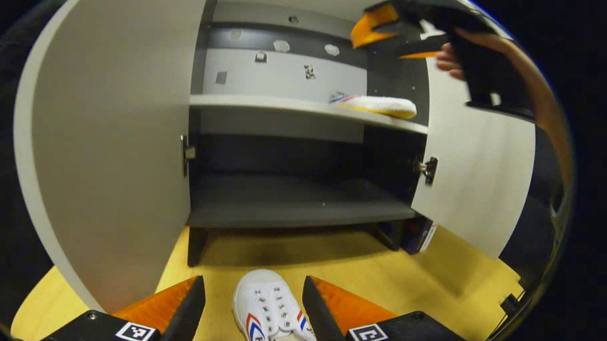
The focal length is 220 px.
### Depth to the spot at (353,94), please. Measure in m. Format: JSON
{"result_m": 0.611}

### How far into the scene is the shoe cabinet @ (296,144), counting from the camera? Measure in m. Format: JSON
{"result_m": 0.580}

### depth of the spot at (352,250)
Measure in m. Format: JSON
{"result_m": 0.451}

### Which is farther from the spot the photo was taken from, the spot at (320,88) or the spot at (371,326)? Format: JSON
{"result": "spot at (320,88)"}

